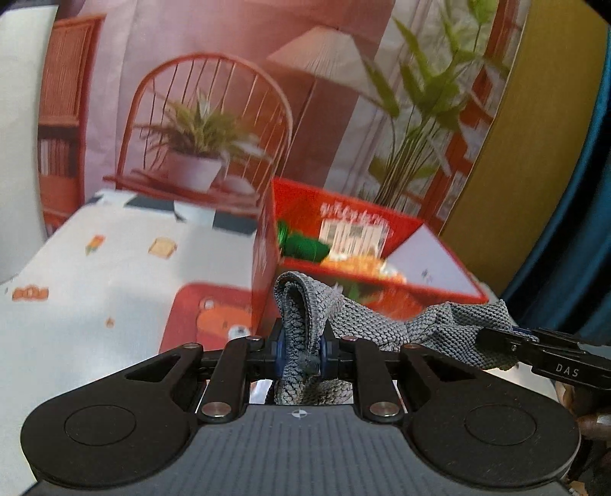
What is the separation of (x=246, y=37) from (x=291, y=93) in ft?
0.56

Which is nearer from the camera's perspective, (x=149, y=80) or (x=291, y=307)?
(x=291, y=307)

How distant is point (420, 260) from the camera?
48.2 centimetres

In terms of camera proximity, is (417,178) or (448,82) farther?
(417,178)

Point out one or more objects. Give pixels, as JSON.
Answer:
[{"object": "red strawberry box", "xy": [382, 274]}, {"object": "grey knitted cloth", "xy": [386, 324]}, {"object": "dark blue curtain", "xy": [565, 229]}]

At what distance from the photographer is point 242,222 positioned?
0.57 metres

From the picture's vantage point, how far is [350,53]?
51.0 cm

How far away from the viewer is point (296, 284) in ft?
0.47

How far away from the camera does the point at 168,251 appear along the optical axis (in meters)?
0.42

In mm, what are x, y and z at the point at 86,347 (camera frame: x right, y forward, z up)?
(-233, 237, -98)

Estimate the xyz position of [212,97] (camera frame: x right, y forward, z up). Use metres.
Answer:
(-0.196, 0.546, 0.358)

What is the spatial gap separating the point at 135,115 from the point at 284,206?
0.45 m

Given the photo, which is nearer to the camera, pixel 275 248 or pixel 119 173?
pixel 275 248

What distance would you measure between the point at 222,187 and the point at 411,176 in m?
0.49

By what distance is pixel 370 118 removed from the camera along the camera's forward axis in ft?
1.99

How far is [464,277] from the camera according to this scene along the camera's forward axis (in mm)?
391

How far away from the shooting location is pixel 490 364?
0.18m

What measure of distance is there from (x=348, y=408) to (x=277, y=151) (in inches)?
25.57
